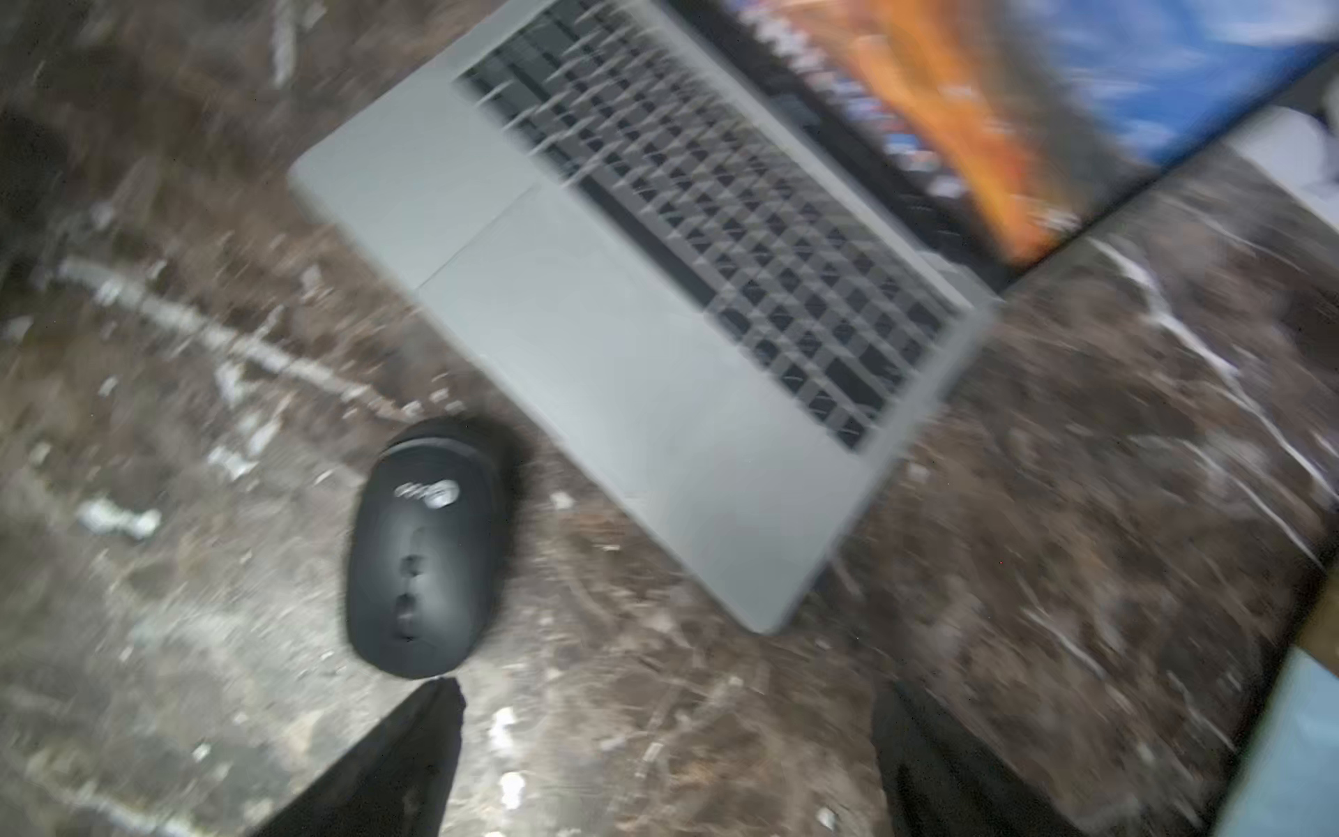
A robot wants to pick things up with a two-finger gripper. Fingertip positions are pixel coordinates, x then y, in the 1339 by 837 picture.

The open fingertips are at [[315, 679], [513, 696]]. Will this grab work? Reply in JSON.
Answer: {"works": false, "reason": "slips"}

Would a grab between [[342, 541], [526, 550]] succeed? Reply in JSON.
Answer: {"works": true}

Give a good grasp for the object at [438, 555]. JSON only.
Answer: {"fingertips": [[339, 535], [529, 548]]}

